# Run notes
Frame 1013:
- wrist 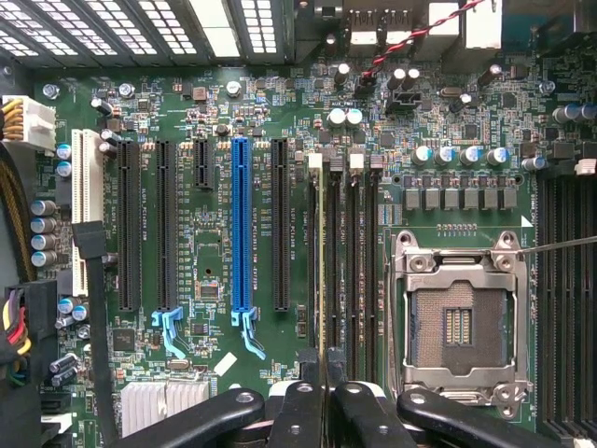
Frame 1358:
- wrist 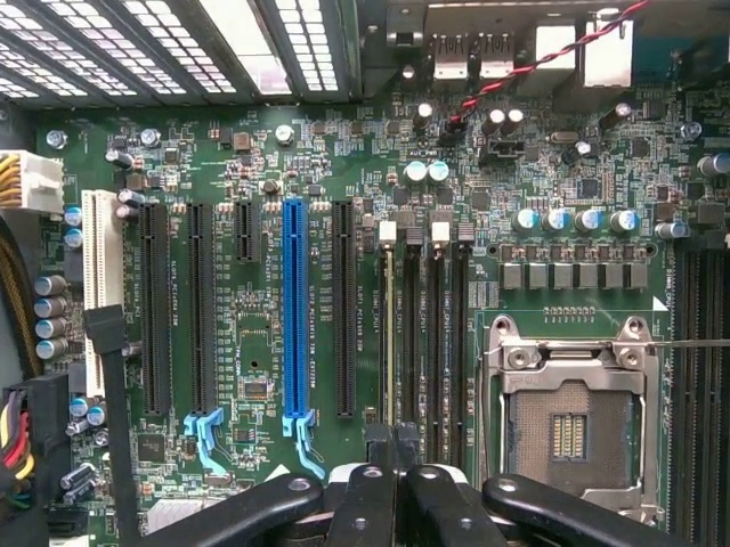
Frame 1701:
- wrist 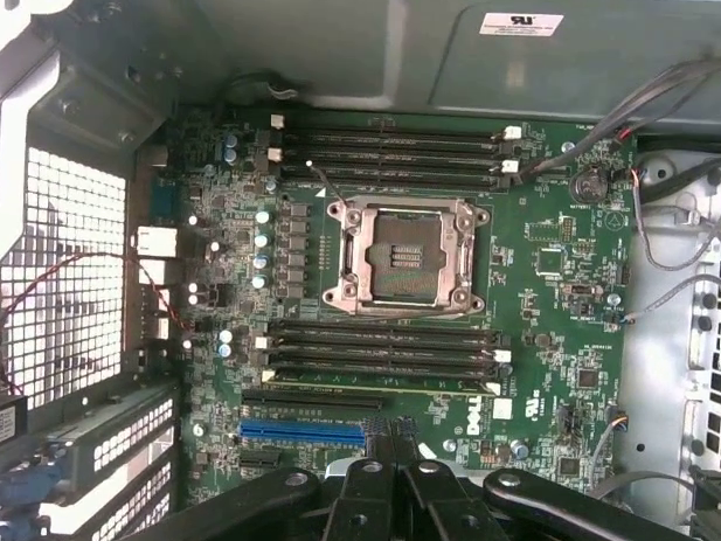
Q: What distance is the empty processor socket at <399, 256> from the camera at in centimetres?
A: 29.4
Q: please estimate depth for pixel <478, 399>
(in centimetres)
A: 29.6
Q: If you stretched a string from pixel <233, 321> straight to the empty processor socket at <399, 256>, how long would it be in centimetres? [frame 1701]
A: 11.6
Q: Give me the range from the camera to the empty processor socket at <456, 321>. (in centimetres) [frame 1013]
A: 19.7
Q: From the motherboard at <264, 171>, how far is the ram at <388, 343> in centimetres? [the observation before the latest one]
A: 9.1
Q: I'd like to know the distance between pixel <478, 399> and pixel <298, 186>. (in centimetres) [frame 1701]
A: 18.0
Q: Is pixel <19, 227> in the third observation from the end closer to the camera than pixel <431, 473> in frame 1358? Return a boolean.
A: False
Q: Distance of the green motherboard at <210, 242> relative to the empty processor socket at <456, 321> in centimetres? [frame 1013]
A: 14.0
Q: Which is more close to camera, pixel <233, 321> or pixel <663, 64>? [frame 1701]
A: pixel <663, 64>
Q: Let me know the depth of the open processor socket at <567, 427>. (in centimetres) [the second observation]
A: 19.0
